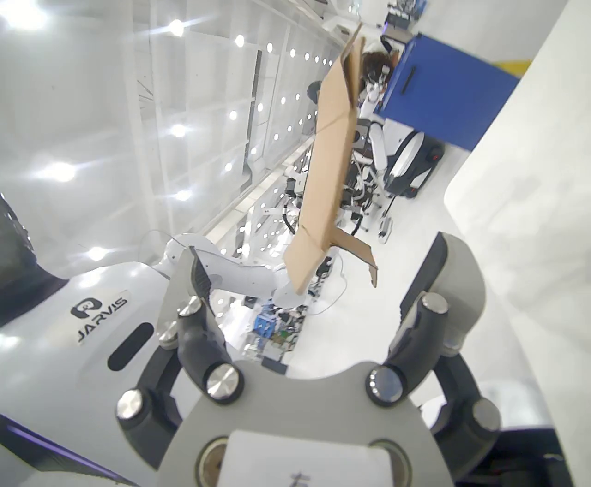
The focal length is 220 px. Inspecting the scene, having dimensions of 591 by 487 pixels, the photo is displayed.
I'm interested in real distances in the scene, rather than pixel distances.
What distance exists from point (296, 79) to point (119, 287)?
7613 mm

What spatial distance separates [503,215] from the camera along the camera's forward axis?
0.363m

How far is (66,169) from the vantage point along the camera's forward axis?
2888 mm

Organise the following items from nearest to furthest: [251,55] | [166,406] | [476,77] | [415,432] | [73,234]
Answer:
[415,432] < [166,406] < [476,77] < [73,234] < [251,55]

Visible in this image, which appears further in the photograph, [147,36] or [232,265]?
[147,36]

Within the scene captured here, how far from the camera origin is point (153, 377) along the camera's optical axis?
73mm

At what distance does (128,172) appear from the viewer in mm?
3775

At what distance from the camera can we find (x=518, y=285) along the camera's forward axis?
293 mm

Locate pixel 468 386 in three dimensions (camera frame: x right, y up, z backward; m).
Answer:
(0.054, -0.049, -0.070)

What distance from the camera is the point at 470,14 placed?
2.777 metres

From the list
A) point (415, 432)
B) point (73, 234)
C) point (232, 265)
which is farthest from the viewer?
point (73, 234)

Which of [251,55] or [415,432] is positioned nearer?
[415,432]

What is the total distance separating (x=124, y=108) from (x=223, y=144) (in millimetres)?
2288

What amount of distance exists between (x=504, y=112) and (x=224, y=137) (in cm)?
603.1

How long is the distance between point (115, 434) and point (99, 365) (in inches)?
3.21

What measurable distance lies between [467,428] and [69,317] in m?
0.398

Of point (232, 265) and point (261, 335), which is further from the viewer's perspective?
point (261, 335)

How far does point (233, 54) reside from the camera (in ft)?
14.895

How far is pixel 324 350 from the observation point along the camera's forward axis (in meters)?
3.469

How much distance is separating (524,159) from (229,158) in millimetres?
6209

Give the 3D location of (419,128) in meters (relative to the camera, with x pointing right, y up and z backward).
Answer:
(0.666, 0.610, -1.263)

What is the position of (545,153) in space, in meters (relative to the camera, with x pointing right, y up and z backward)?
(0.370, 0.126, -0.320)

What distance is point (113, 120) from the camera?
3.312 m
